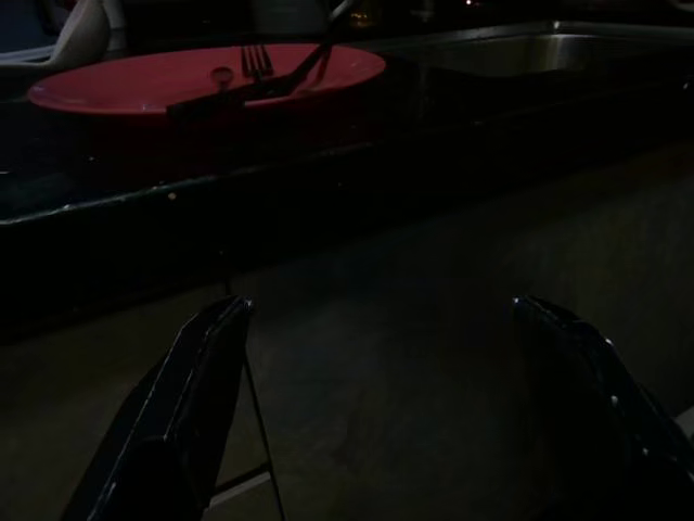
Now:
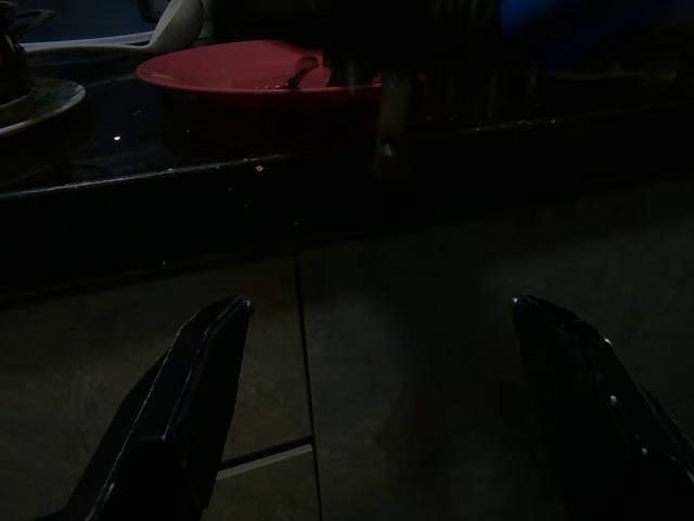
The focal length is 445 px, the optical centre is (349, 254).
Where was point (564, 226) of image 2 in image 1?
[499, 221]
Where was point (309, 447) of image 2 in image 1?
[267, 475]
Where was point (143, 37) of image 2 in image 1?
[42, 52]
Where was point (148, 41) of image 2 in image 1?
[48, 57]
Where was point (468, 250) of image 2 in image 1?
[408, 254]
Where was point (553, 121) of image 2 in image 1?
[477, 120]
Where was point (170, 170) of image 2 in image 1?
[68, 206]
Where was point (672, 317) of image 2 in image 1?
[607, 296]
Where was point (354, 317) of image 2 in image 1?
[298, 336]
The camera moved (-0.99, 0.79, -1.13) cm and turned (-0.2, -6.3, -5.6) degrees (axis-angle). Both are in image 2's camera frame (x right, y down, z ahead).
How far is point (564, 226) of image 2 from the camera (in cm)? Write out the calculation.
Match in image 1: (499, 221)
Lens distortion: small
Corrected for the turn = (499, 221) rotated by (0.2, 6.3, 5.6) degrees = (559, 236)
Disparity in y = 236 − 226 = 10 px
Pixels from centre = 236 − 254 = -18 px
Depth = (focal length × move down − pixels from centre × move ahead) / disparity = (445 × 0.79 − (-18) × (-1.13)) / 10 = (351.55 − 20.34) / 10 = 331.21 / 10 = 33.1 cm
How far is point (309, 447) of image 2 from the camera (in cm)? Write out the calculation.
Match in image 1: (267, 475)
Lens distortion: small
Corrected for the turn = (267, 475) rotated by (0.2, 6.3, 5.6) degrees = (296, 463)
Disparity in y = 463 − 447 = 16 px
Pixels from centre = 463 − 254 = 209 px
Depth = (focal length × move down − pixels from centre × move ahead) / disparity = (445 × 0.79 − 209 × (-1.13)) / 16 = (351.55 − (-236.17)) / 16 = 587.72 / 16 = 36.7 cm
